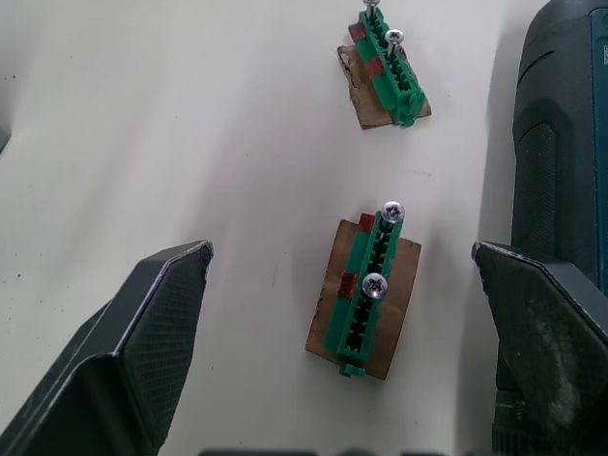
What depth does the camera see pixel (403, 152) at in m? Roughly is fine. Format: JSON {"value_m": 0.14}
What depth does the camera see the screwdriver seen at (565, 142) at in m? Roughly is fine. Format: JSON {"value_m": 0.11}
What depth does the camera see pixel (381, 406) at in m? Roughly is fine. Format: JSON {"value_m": 0.11}
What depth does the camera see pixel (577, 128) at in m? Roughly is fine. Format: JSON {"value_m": 0.11}
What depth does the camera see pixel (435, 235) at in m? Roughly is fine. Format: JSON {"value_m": 0.12}
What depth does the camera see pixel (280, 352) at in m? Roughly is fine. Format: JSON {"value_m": 0.11}
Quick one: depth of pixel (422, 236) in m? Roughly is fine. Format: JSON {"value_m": 0.12}
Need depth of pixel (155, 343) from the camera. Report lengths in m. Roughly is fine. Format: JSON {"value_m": 0.07}
